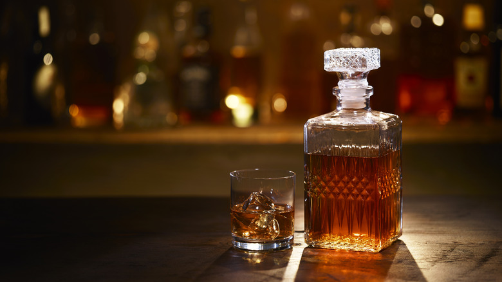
the blurred bottle at (x=148, y=77) span across: 0.078 meters
the whiskey glass at (x=262, y=209) width estimate: 0.075 meters
the ice cube at (x=258, y=203) to the faceted stopper at (x=352, y=60) dist: 0.202 meters
the tall bottle at (x=352, y=162) maximum length: 0.238 meters
the faceted stopper at (x=352, y=60) longest dimension: 0.065 meters
width of the tall bottle at (x=352, y=162): 0.112 meters
physical length of the blurred bottle at (x=148, y=77): 0.243 meters
